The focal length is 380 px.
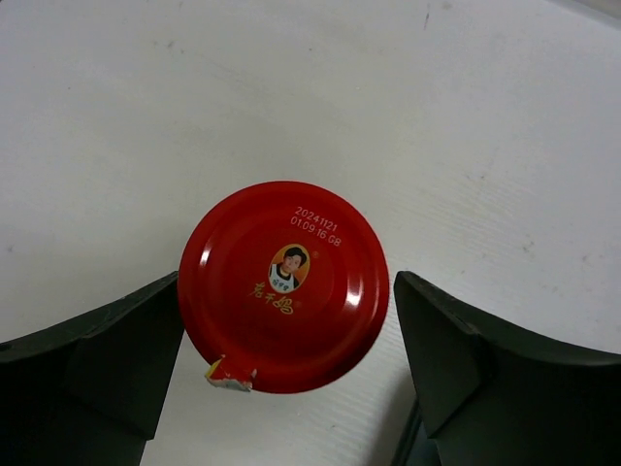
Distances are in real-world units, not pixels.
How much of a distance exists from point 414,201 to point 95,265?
0.219 meters

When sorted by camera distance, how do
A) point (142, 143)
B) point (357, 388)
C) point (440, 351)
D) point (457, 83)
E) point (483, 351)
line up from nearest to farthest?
point (483, 351) < point (440, 351) < point (357, 388) < point (142, 143) < point (457, 83)

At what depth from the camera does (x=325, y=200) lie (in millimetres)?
122

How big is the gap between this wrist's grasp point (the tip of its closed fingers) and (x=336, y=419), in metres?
0.133

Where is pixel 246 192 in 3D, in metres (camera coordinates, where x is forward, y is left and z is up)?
(0.121, 0.018, 0.015)

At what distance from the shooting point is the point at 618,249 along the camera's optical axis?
0.272 metres

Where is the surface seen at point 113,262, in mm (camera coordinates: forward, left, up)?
(245, 124, -16)

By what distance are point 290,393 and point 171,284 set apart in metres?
0.054

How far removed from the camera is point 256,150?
267 millimetres

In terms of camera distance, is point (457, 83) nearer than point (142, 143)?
No

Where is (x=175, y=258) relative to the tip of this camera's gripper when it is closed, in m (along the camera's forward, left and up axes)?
(0.099, 0.079, 0.003)

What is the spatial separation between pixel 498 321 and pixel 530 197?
0.735ft

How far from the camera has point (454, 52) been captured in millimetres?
294

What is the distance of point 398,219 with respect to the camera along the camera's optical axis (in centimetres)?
26.4

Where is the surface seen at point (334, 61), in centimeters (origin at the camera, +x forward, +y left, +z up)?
(28.5, -2.3, 13.3)

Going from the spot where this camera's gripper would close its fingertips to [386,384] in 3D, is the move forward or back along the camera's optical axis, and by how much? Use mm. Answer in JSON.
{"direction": "forward", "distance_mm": 93}

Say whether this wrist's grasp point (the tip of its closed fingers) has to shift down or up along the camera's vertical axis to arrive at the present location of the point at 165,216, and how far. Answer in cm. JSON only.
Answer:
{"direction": "up", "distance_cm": 3.2}

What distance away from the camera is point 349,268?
118mm

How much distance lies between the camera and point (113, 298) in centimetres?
24.1

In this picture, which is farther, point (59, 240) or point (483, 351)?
point (59, 240)

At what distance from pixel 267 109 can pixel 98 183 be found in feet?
0.418

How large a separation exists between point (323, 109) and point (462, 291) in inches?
6.38

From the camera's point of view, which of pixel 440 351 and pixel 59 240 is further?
pixel 59 240

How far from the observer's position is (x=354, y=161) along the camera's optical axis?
0.270 m

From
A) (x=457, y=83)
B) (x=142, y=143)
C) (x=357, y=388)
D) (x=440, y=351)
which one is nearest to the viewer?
(x=440, y=351)

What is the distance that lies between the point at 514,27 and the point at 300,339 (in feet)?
1.066

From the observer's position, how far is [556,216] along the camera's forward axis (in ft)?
0.896
